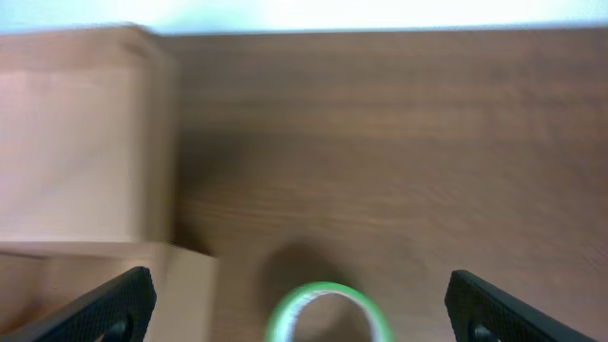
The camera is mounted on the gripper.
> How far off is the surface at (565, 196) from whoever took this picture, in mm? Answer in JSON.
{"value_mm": 281}
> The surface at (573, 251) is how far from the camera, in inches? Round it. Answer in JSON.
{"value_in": 10}
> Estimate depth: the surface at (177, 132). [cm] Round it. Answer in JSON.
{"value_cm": 36}
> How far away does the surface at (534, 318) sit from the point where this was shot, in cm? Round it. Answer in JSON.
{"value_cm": 6}
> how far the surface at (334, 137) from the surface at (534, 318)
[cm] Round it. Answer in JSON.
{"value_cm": 27}
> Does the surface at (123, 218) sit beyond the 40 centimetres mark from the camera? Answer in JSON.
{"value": false}
